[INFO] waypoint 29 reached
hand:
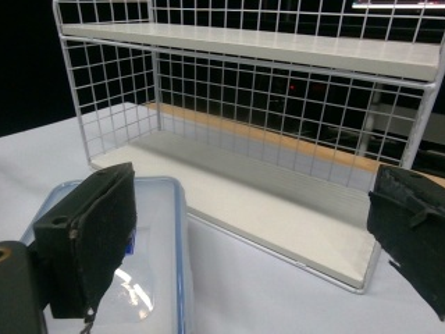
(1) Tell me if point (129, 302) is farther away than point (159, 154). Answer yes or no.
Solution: No.
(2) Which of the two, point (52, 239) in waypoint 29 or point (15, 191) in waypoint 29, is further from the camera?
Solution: Point (15, 191) in waypoint 29.
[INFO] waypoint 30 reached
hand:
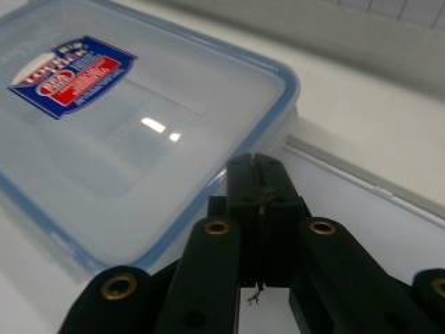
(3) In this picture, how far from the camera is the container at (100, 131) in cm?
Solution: 12.8 cm.
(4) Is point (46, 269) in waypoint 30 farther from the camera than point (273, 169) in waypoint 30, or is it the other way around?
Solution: Point (46, 269) in waypoint 30.
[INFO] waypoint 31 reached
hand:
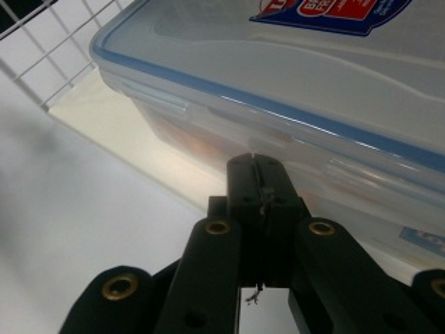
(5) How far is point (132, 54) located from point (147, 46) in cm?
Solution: 0.8 cm.
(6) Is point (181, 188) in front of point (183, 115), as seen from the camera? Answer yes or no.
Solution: No.
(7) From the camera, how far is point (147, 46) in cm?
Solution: 12.0 cm.
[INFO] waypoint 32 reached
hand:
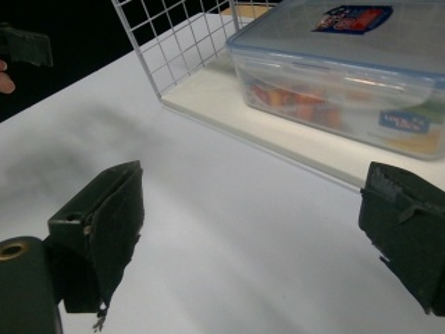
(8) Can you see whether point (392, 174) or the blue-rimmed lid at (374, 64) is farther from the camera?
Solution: The blue-rimmed lid at (374, 64).
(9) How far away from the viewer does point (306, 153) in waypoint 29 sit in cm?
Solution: 51.5 cm.
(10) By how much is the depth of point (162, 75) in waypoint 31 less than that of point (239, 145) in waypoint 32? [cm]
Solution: 19.4 cm.
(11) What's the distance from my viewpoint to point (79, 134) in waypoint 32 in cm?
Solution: 38.5 cm.
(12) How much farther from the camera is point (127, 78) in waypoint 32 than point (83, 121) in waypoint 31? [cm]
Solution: 25.5 cm.
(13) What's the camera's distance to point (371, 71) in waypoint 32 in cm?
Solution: 18.3 cm.
